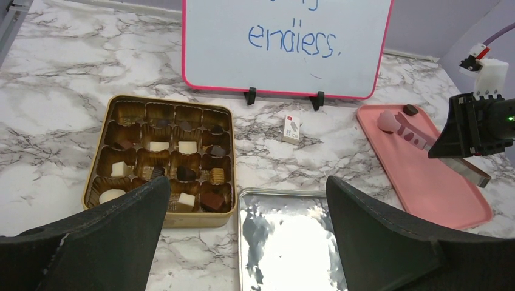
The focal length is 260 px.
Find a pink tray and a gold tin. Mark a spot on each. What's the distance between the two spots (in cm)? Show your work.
Pink tray: at (438, 196), depth ≈ 53.8 cm
Gold tin: at (144, 119), depth ≈ 39.8 cm
Gap in the image plane ≈ 56.3 cm
Depth gap = 53.8 − 39.8 = 14.0 cm
Total distance = √(gap in the image plane² + depth gap²) = √(56.3² + 14.0²) = 58.0 cm
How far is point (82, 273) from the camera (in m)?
0.074
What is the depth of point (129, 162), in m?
0.359
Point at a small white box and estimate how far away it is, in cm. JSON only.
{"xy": [292, 121], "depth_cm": 51.0}
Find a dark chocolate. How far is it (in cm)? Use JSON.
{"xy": [410, 110], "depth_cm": 65.1}
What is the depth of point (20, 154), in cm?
35.5
